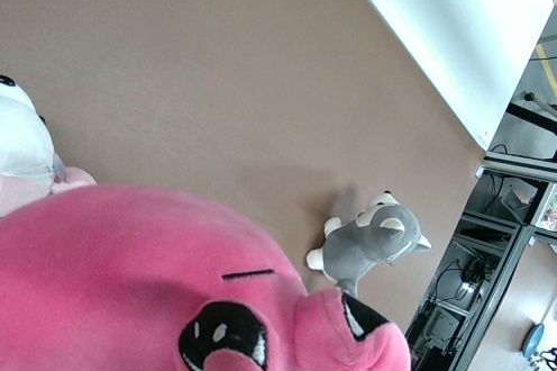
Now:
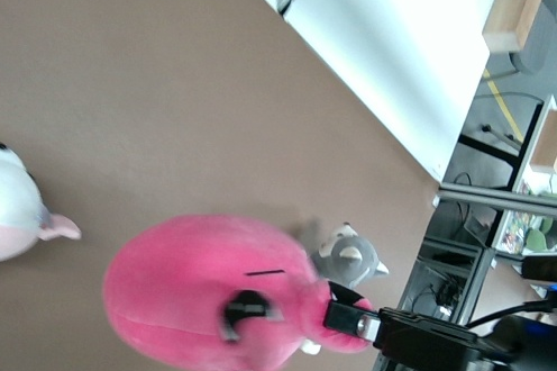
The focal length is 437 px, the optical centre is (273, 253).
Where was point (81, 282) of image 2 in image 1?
hidden
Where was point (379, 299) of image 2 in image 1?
[412, 275]
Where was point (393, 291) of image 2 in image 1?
[428, 267]
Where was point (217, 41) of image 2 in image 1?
out of view
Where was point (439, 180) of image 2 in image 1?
[485, 149]
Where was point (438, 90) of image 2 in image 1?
[494, 47]
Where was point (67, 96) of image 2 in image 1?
[86, 30]
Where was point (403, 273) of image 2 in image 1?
[439, 248]
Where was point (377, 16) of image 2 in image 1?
out of view
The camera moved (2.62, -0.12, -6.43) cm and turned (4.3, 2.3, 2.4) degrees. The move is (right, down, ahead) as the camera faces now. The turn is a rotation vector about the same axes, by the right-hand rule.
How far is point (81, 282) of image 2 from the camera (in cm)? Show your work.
Match in image 1: hidden, so can't triangulate
Depth by eye ≈ 61.4 cm
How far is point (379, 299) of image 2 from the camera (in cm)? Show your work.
Match in image 1: (412, 275)
Lens distortion: small
Without the rotation = (412, 275) rotated by (-4.3, -2.3, -2.4) degrees = (395, 302)
Parallax in x = 395 − 379 = 16 px
Pixels from centre = 395 − 273 = 122 px
Depth = (focal length × move right − pixels from centre × move ahead) / parallax = (437 × 2.62 − 122 × (-6.43)) / 16 = (1144.94 − (-784.46)) / 16 = 1929.4 / 16 = 120.6 cm
